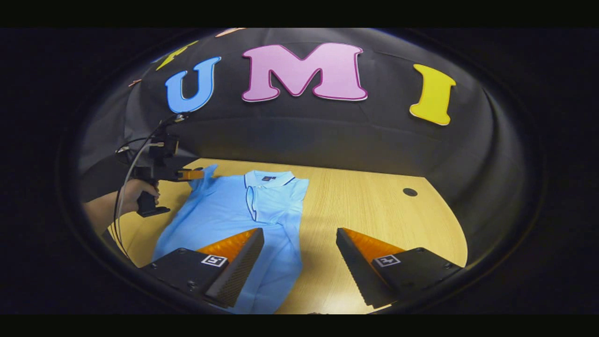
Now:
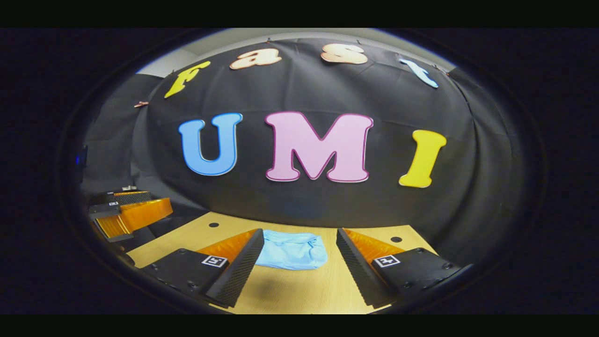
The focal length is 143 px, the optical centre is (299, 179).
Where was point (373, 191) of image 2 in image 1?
[377, 121]
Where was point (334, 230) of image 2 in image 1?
[331, 169]
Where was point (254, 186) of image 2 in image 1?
[233, 115]
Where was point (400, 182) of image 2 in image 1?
[412, 112]
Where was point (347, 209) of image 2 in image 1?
[345, 139]
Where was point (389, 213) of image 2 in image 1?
[400, 154]
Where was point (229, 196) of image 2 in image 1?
[211, 133]
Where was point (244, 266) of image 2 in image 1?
on the gripper
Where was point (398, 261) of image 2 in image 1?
on the gripper
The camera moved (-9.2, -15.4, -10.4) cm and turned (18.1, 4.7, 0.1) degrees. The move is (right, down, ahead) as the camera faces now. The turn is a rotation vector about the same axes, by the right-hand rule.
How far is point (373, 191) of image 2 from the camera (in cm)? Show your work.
In image 1: (377, 121)
Lens distortion: too large to triangulate
Depth ≈ 52.4 cm
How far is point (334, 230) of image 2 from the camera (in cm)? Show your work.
In image 1: (331, 169)
Lens distortion: too large to triangulate
Depth ≈ 63.9 cm
